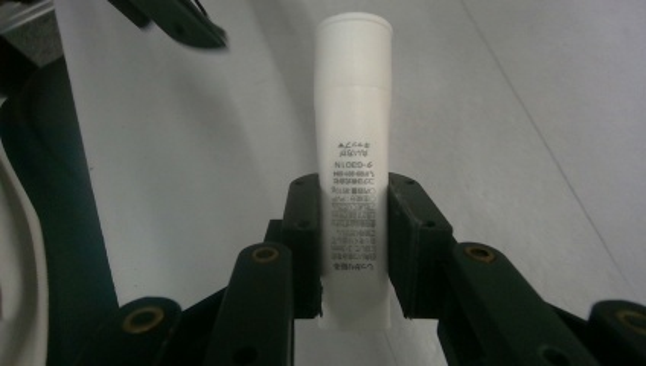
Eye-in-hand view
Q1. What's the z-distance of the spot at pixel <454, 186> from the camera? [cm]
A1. 13.9cm

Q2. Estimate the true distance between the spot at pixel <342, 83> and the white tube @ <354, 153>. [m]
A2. 0.017m

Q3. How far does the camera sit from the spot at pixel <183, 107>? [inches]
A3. 6.4in

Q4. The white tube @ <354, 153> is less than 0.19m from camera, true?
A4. yes

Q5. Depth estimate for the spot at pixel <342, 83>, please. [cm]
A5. 7.9cm

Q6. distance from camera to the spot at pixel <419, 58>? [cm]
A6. 15.1cm

